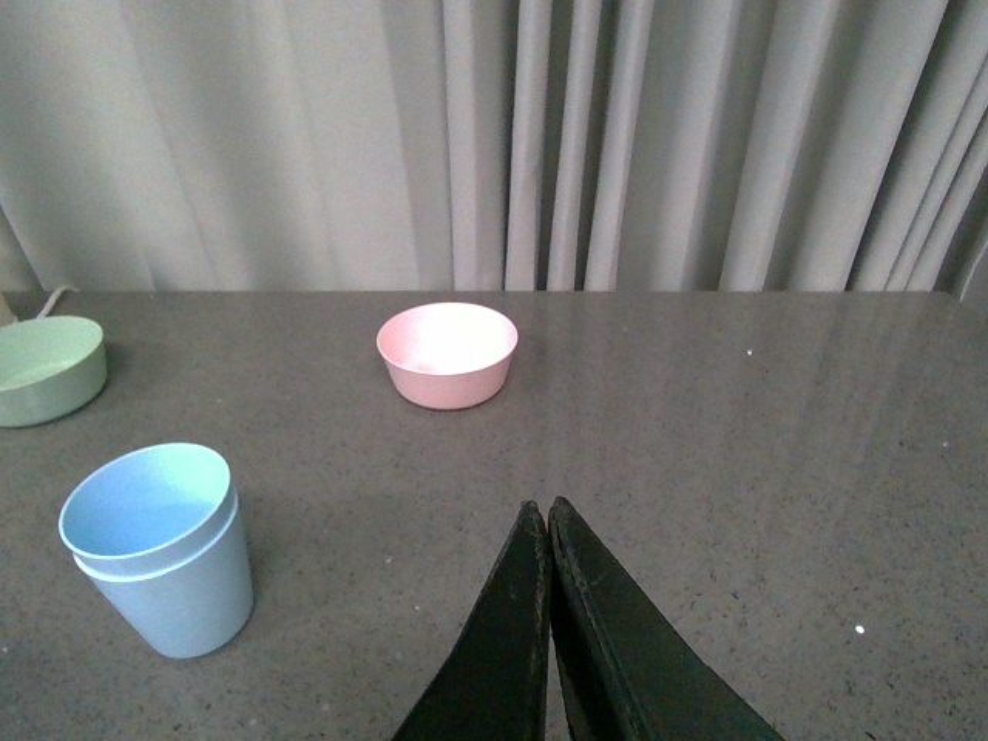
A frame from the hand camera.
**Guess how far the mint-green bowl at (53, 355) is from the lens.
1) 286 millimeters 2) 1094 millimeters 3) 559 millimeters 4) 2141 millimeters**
3

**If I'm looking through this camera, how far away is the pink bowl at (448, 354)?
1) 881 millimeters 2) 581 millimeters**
2

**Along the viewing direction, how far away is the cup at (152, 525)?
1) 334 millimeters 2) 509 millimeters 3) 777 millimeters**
1

